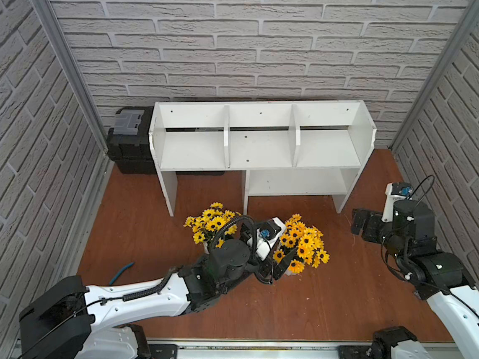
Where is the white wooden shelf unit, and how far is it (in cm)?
(283, 146), 89.4 cm
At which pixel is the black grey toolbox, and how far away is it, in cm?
(128, 142), 102.6 cm
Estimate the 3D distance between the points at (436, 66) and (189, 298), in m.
1.026
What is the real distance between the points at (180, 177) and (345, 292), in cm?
66.2
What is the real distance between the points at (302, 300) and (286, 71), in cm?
72.8
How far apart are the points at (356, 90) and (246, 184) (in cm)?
54.9
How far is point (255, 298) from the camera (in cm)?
85.9
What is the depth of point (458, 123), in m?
0.923
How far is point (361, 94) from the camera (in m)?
1.092
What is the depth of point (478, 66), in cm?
84.7
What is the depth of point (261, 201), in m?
1.070
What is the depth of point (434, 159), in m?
1.028
